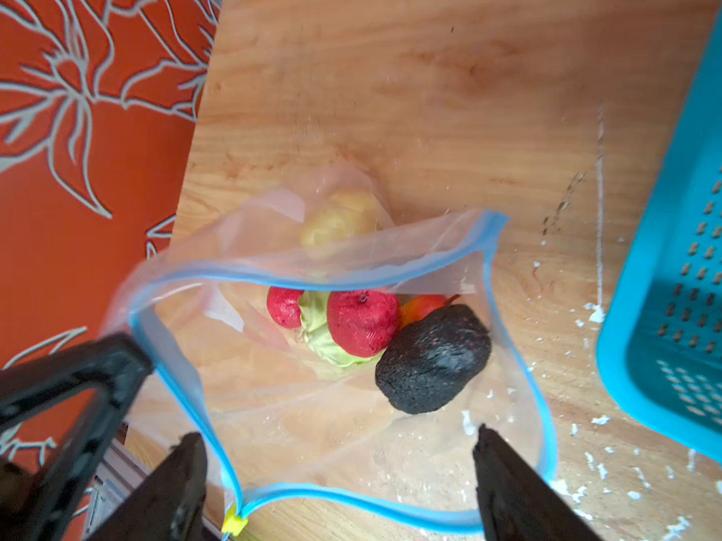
Input: Is it the dark avocado or the red fruit at <362, 312> that's farther from the camera?
Options: the dark avocado | the red fruit
Output: the red fruit
Input: How far back from the lens is the teal basket?
Options: 11.9 cm | 49.7 cm | 101.6 cm | 24.3 cm
Output: 24.3 cm
Input: Whats the length of the dark avocado
Options: 7.8 cm | 4.5 cm
Output: 7.8 cm
